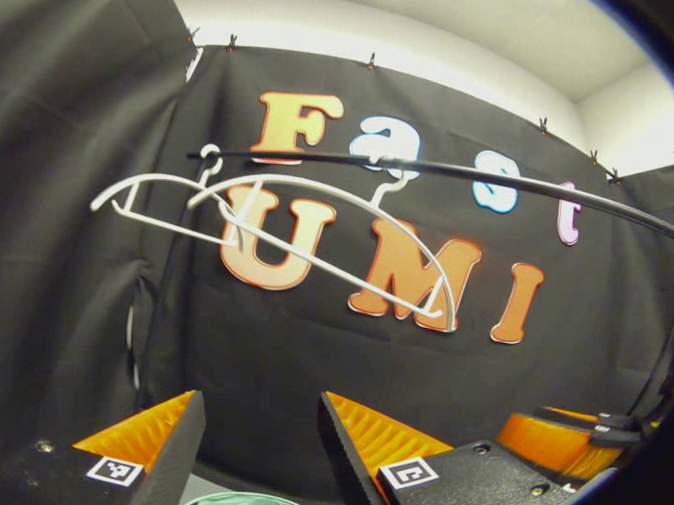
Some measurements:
Please report the distance between the lens and pixel (219,308). Answer in cm.
Answer:
85.3 cm
How far off is pixel (122,82) from whoever took this picture? Answer in cm.
Answer:
52.9 cm
How far is pixel (86,264) from me, looking through this camera? Answer in cm.
Answer:
60.8 cm
